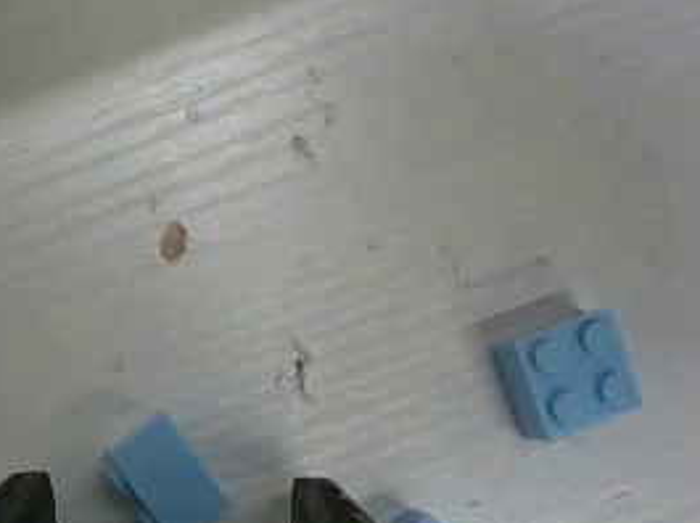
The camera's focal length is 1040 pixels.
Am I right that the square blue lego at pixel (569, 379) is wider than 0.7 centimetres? yes
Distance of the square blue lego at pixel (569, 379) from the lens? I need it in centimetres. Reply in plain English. That's 15.3 centimetres.
